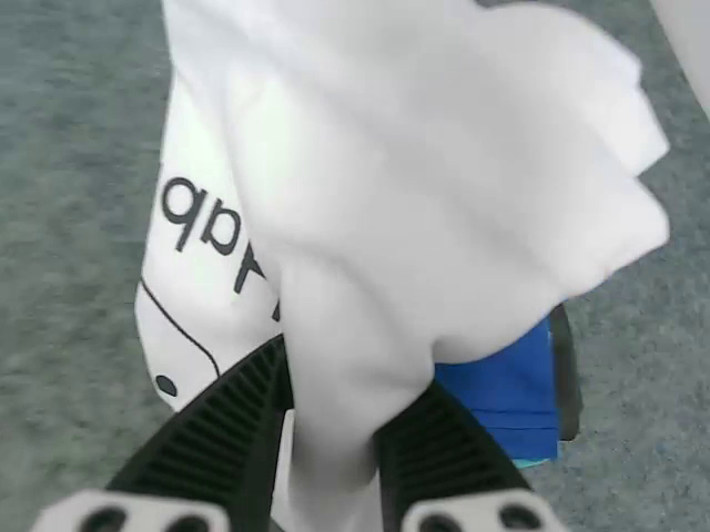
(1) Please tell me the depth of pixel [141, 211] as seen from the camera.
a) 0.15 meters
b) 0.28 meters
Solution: b)
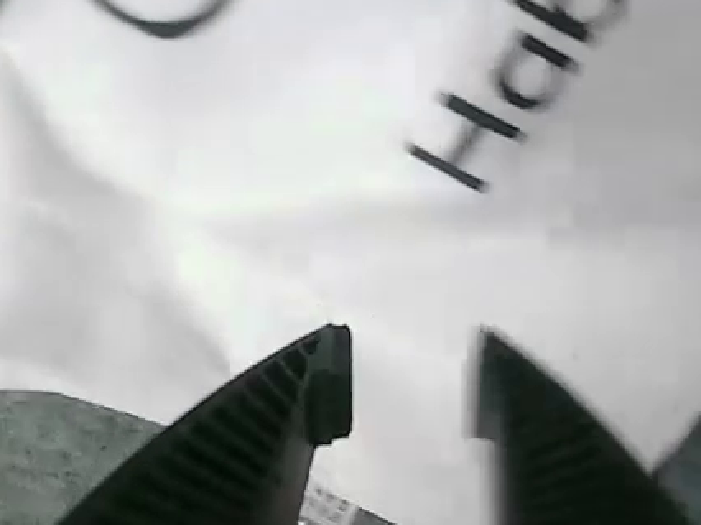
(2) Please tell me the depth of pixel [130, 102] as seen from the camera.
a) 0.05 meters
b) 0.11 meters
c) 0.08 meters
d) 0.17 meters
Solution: d)
